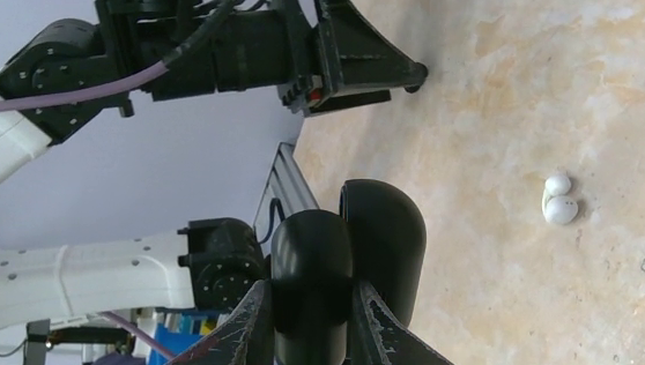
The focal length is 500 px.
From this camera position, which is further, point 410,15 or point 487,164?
point 410,15

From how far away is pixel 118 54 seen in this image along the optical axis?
0.339 meters

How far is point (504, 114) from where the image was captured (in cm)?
33.8

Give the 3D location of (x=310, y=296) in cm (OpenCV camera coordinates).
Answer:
(-0.3, 3.0, 13.0)

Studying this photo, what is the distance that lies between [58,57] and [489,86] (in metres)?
0.293

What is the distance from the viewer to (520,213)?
0.305 meters

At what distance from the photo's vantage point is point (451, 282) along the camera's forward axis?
353 mm

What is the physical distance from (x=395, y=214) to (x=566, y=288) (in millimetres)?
172

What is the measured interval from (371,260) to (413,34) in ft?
1.232

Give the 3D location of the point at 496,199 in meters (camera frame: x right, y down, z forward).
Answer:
(0.115, 0.011, 0.327)

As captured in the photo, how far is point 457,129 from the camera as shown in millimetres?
383

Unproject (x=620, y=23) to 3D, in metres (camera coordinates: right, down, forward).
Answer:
(0.159, -0.084, 0.268)

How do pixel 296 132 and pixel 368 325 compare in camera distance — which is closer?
pixel 368 325

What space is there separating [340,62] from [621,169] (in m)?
0.200

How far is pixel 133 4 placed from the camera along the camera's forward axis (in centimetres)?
33.5

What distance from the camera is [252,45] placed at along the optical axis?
37.2cm

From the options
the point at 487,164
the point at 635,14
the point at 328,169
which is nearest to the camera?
the point at 635,14

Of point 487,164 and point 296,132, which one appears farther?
point 296,132

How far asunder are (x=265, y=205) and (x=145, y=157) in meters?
0.195

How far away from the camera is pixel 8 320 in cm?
43.0

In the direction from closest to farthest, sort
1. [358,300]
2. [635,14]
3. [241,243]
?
[358,300], [635,14], [241,243]

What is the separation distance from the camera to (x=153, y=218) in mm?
785

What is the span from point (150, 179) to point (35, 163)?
0.504ft
